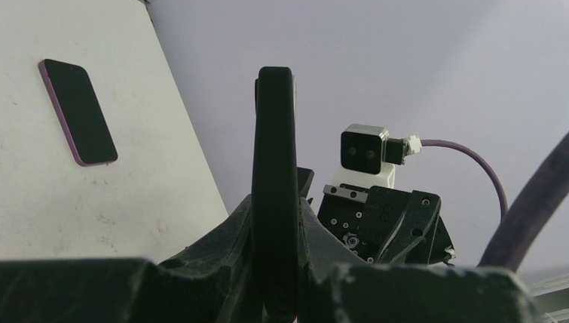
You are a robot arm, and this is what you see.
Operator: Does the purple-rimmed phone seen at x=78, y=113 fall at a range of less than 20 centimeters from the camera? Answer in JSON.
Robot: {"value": false}
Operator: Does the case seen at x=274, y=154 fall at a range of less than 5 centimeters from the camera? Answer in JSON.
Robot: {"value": false}
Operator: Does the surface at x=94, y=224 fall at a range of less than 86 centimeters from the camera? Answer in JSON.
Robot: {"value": true}
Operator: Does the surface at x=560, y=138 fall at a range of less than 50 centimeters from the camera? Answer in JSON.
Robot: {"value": false}
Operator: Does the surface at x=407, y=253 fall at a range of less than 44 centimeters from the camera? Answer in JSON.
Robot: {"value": true}
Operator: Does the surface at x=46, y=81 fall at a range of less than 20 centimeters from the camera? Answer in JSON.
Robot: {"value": false}
